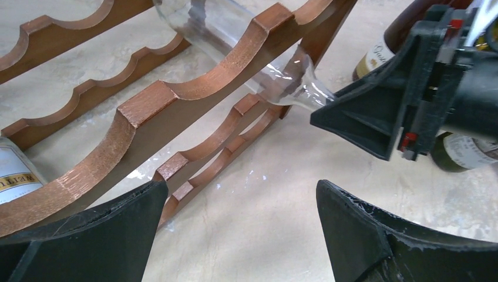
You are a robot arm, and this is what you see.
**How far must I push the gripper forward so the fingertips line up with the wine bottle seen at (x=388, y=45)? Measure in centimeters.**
About 29.7 centimeters

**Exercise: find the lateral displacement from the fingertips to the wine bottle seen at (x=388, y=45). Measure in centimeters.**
Right 22.1 centimeters

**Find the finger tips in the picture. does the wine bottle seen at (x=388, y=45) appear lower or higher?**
Higher

